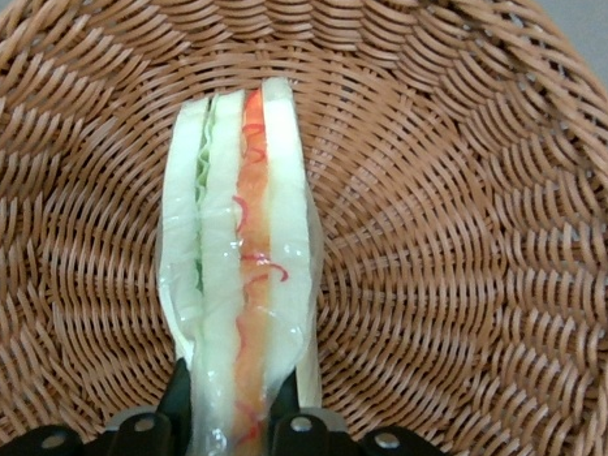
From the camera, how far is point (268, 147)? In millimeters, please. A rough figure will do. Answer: approx. 172mm
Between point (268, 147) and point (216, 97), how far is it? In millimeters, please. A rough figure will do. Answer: approx. 34mm
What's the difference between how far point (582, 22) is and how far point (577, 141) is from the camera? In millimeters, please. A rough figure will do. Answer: approx. 46mm
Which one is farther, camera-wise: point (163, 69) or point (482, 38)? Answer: point (163, 69)
